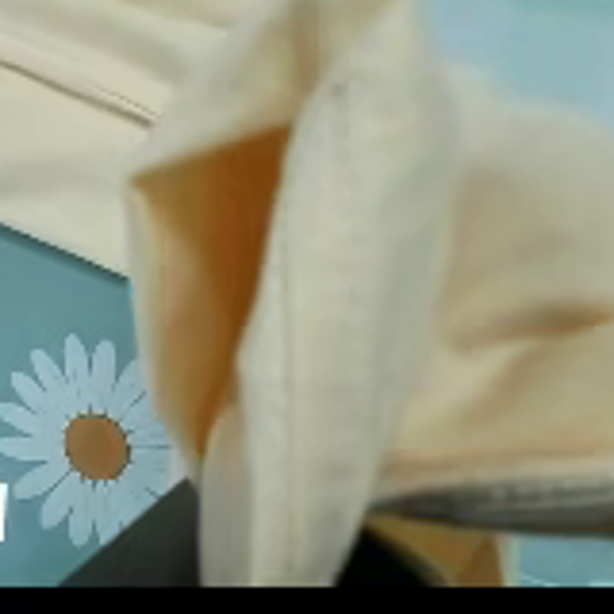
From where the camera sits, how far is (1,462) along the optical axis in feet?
1.596

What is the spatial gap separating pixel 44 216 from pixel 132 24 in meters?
0.106

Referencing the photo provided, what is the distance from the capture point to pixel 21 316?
464 millimetres

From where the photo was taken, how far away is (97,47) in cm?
41.6

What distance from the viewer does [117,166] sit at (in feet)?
1.403

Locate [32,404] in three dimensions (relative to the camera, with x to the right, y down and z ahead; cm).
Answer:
(-15.1, 5.4, 47.5)

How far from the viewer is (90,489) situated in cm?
47.9

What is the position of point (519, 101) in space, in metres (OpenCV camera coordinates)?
(0.091, -0.088, 0.387)

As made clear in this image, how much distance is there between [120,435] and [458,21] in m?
0.267

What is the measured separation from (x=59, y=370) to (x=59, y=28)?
177 millimetres

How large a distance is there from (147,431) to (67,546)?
0.292 feet

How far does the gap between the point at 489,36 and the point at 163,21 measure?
147 mm

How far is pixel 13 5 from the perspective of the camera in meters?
0.418

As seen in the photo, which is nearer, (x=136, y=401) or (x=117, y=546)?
(x=117, y=546)

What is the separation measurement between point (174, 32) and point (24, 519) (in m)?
0.282

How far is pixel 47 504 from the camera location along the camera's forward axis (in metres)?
0.486

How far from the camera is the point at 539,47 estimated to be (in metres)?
0.382

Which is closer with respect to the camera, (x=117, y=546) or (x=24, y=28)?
(x=117, y=546)

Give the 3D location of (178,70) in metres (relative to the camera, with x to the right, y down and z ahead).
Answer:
(-0.060, -0.111, 0.410)

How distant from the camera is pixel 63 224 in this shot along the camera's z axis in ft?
1.445

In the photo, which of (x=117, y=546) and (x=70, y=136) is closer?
(x=117, y=546)
